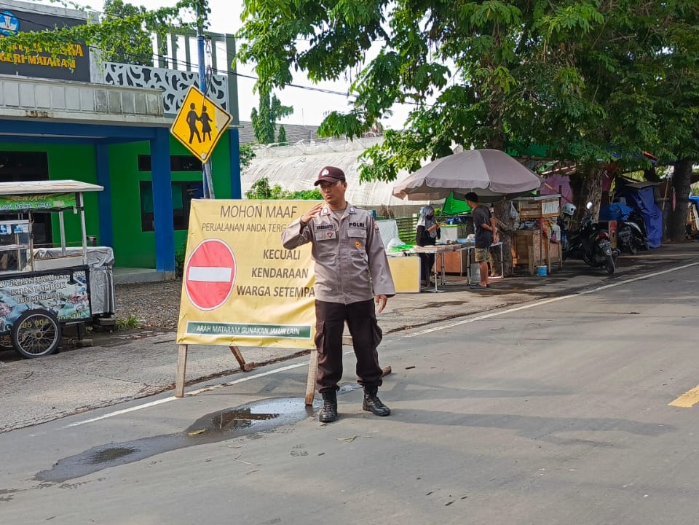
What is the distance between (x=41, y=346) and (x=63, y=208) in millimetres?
2059

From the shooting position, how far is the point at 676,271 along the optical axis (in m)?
17.2

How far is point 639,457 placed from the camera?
503 cm

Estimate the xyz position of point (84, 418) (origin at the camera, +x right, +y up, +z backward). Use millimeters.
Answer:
(-2249, -1325, -6913)

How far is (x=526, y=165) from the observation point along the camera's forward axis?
18.8 meters

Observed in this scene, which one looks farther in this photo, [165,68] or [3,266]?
[165,68]

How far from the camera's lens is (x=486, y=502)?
439 cm

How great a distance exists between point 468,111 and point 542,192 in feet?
21.0

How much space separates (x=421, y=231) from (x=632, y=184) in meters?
11.2

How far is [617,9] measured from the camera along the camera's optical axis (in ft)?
51.8

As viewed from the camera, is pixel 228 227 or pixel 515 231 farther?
pixel 515 231

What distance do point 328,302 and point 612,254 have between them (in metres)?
13.2

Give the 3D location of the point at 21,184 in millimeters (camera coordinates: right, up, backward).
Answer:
(-4412, 1054, -10920)

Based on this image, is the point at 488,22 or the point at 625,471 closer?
the point at 625,471

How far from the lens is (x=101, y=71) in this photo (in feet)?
62.9

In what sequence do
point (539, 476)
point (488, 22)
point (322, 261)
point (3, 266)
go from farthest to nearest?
1. point (488, 22)
2. point (3, 266)
3. point (322, 261)
4. point (539, 476)

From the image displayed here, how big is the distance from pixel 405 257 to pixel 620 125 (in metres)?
6.05

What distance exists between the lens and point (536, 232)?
1783cm

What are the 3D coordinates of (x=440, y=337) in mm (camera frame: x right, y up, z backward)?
(1080, -903, -10043)

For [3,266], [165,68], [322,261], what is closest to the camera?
[322,261]

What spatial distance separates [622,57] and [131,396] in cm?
1386

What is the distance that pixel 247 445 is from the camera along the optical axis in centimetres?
569

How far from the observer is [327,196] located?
6.25m
